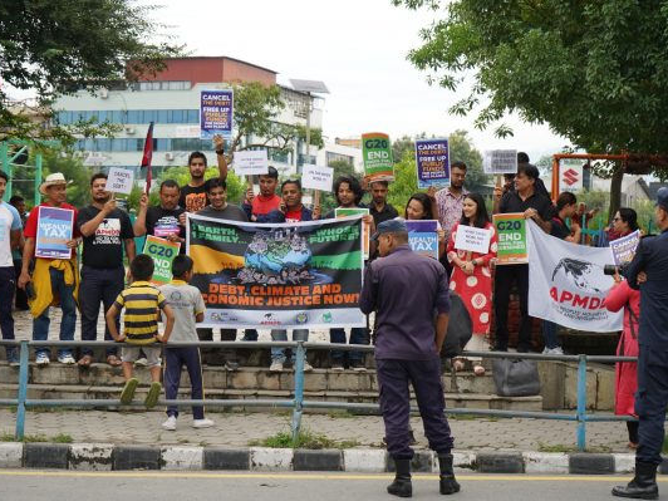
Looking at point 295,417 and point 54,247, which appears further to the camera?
point 54,247

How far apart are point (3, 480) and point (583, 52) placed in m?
10.4

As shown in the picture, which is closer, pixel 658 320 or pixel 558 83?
pixel 658 320

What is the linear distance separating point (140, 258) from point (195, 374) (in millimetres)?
1209

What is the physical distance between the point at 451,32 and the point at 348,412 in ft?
51.6

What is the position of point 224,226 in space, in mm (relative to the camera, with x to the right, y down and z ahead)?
(-1154, -251, 11324)

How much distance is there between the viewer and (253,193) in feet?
42.1

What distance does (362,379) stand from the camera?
11238 mm

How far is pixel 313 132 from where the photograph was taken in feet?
231

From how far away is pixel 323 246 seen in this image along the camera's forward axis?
11.3 metres

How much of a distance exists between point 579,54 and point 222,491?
9.68 m

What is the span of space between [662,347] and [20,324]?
10.5 metres

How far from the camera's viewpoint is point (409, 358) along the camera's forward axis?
7827 mm

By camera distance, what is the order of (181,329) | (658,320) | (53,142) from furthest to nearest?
(53,142), (181,329), (658,320)

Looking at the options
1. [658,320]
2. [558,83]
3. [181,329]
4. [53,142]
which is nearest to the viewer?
[658,320]

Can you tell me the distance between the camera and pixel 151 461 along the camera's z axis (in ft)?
29.1

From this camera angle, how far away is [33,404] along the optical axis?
918 centimetres

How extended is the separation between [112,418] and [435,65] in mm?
16731

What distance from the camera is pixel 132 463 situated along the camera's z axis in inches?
350

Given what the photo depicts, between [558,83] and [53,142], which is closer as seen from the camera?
[558,83]

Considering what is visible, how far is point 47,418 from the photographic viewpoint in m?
10.4

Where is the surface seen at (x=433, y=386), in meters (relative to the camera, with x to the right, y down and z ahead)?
(0.73, 1.00, 7.93)

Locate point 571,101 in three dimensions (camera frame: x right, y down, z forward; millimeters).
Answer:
(3361, -2111, 15278)
